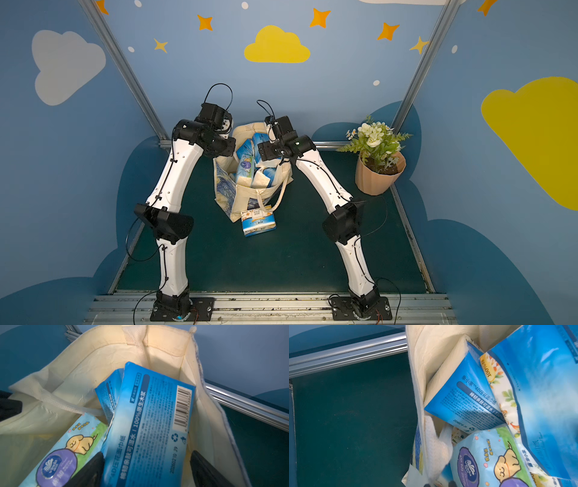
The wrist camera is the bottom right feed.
the cartoon dog at pixel (498,475) maximum length: 2.6 cm.
